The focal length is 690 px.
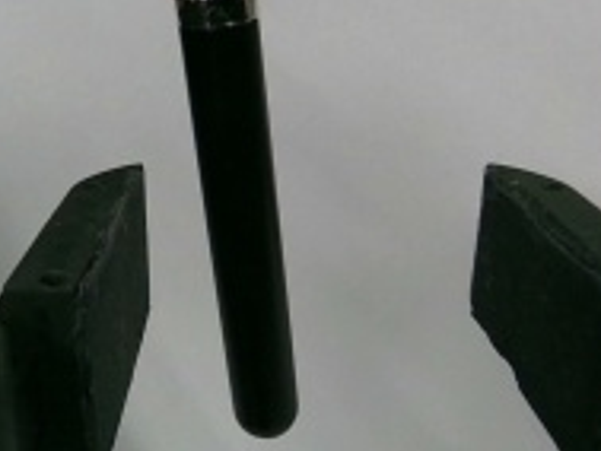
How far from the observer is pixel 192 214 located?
256 mm

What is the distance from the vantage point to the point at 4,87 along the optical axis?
0.297m

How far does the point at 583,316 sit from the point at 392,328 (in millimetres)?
154

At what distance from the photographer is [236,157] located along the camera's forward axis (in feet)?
0.311

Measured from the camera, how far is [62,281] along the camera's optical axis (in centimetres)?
7.2

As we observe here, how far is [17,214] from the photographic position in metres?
0.249

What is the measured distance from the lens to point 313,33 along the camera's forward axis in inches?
13.44

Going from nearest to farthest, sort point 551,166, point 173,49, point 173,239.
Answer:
point 173,239
point 551,166
point 173,49

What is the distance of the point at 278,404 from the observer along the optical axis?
11.7 cm

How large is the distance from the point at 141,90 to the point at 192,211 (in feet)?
0.254

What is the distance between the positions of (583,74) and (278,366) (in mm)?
275

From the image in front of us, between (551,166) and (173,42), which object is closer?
(551,166)

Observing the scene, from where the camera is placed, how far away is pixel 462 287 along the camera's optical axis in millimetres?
243

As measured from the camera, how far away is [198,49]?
8.9 cm

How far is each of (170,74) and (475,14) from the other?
0.165m

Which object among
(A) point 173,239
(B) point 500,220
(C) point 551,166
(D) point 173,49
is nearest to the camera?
(B) point 500,220

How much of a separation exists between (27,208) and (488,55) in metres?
0.225

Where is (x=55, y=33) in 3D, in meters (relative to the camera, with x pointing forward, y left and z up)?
(0.326, 0.121, 0.095)

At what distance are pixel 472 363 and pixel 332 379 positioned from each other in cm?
4.5

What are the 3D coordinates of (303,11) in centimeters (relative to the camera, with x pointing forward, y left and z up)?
(35.4, -0.1, 11.2)

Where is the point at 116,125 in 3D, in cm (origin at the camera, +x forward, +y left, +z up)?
(28.6, 7.8, 4.2)

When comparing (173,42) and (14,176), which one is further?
(173,42)

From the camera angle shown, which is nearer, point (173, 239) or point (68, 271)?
point (68, 271)
